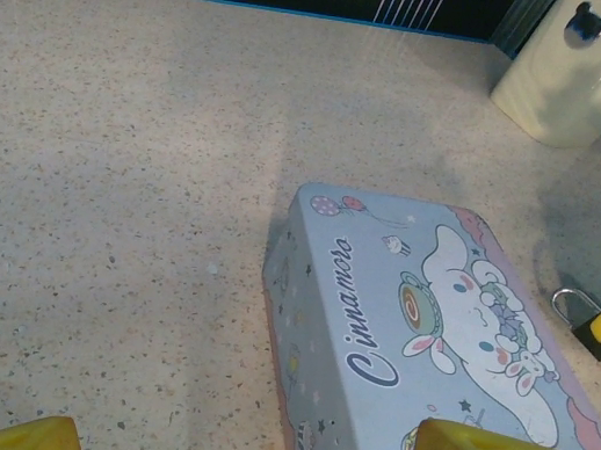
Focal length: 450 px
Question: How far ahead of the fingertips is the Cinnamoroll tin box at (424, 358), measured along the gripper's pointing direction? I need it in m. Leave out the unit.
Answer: 0.095

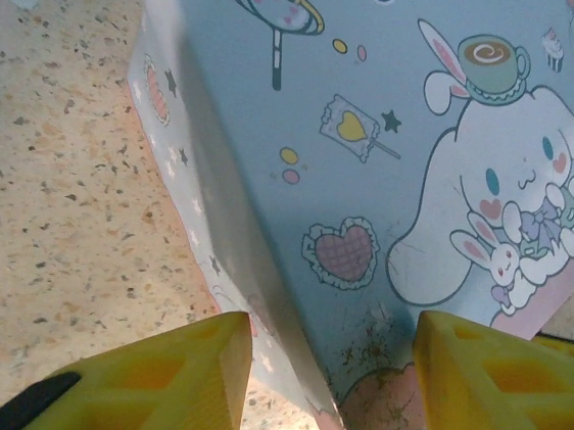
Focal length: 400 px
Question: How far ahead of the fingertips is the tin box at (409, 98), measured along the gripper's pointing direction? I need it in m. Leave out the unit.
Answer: 0.034

